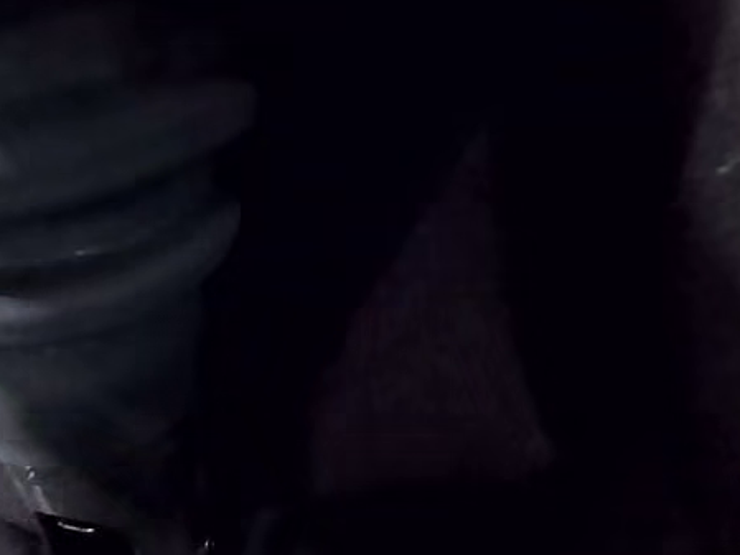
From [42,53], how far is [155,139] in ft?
0.041

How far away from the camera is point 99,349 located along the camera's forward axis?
0.056 meters

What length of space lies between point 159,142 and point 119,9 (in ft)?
0.043

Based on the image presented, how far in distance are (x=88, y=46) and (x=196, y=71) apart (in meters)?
0.011

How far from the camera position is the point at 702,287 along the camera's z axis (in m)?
0.079

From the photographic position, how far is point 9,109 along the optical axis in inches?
1.85

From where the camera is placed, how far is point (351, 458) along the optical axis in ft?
0.247

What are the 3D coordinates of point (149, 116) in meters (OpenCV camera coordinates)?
(-0.024, -0.018, 0.053)

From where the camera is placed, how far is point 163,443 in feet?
0.229

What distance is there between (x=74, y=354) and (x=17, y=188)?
19 mm

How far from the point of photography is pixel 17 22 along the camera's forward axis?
0.044m

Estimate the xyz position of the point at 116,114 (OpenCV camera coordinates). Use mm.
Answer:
(-27, -17, 52)

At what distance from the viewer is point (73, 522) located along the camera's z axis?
0.218ft

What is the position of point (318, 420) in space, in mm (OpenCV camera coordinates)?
(-8, 22, 76)

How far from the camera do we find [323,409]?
0.076 metres

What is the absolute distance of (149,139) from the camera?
0.176 ft
